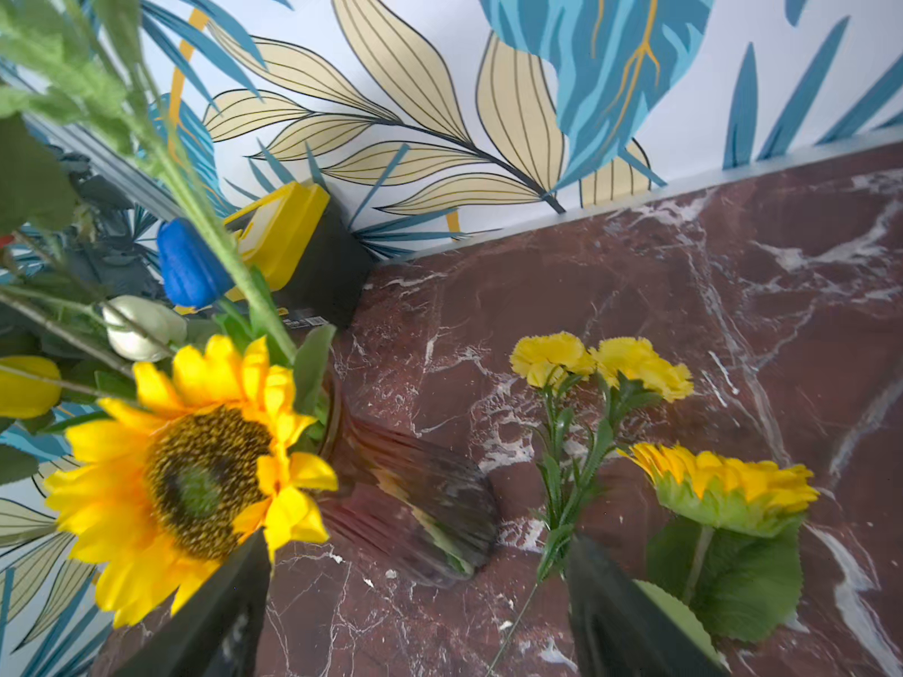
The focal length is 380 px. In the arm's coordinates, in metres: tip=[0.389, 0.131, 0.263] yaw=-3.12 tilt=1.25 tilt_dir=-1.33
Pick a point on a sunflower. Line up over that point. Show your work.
Sunflower: at (725, 481)
Spot straight below the gripper: (618, 645)
Offset right in the picture ≈ 0.090 m
Offset up in the picture ≈ 0.061 m
Picture right, in the arm's axes = (cos(yaw), sin(yaw)) = (cos(-3.12), sin(-3.12)) = (-1.000, -0.022)
Picture up, in the arm's axes = (-sin(yaw), cos(yaw)) = (0.022, -1.000)
Move = offset right × picture right + offset up × picture up = 0.090 × (-1.000, -0.022) + 0.061 × (0.022, -1.000) = (-0.089, -0.063) m
Target = tip + move = (0.389, 0.131) + (-0.089, -0.063) = (0.300, 0.068) m
Distance to move = √((-0.089)² + (-0.063)²) = 0.109 m
Already lined up (within 0.02 m)? 0.109 ≥ 0.02, so no
